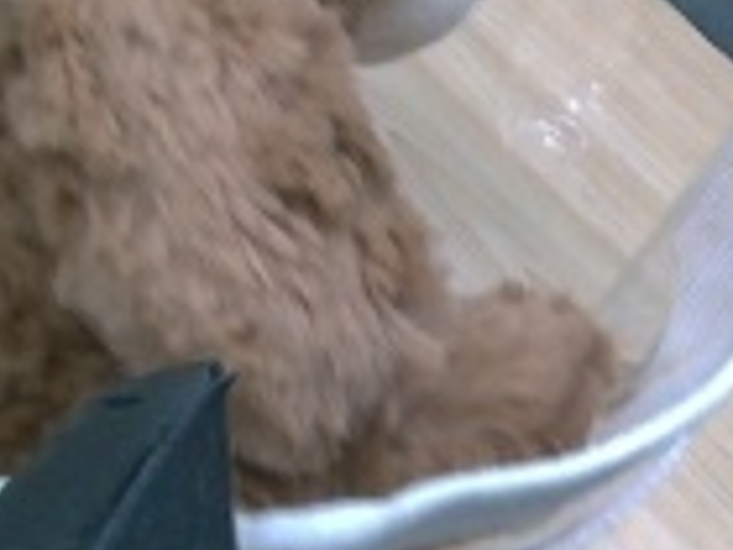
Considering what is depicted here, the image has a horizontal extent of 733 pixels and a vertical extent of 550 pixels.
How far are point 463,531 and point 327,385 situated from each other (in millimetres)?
29

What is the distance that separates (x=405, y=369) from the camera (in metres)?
0.16

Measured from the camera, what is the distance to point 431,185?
0.44 m

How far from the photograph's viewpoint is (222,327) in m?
0.14

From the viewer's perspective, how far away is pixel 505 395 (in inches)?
6.89

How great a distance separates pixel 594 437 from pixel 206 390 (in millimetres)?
95

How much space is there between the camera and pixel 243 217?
147 millimetres

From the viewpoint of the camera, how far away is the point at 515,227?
43.6cm

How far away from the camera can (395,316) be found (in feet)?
0.52

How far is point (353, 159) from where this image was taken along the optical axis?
157 millimetres

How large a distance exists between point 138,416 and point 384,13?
17.1 centimetres

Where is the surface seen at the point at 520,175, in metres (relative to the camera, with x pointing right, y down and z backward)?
(0.063, -0.039, -0.453)

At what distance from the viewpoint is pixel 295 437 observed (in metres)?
0.15

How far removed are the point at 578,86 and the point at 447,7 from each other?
0.24 metres

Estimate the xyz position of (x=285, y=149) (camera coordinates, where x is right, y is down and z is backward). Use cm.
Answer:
(-1.0, -1.6, -15.0)

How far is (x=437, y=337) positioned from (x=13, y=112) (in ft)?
0.21

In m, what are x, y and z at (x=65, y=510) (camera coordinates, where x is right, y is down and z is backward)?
(-0.019, 0.015, -0.076)

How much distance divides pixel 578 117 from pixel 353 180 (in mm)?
343
